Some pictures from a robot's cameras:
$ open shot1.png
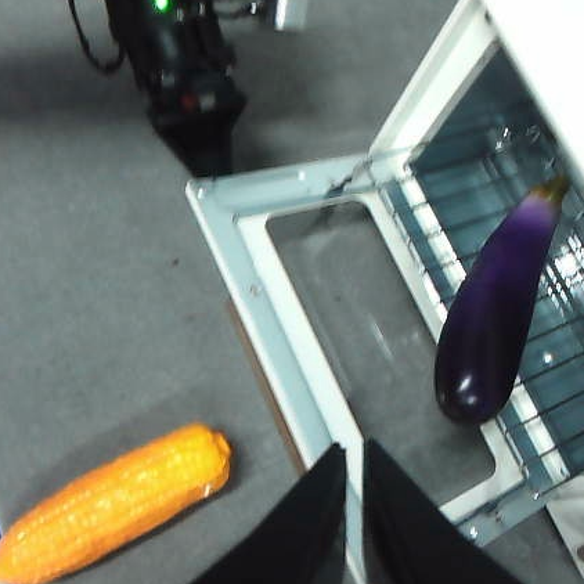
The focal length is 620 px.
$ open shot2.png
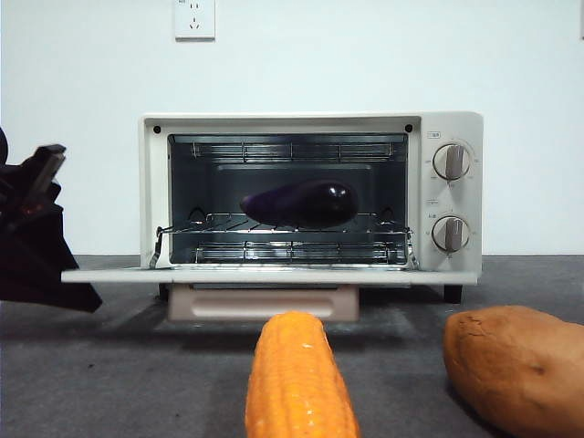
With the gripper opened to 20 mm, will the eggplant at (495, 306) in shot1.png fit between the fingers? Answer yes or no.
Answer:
No.
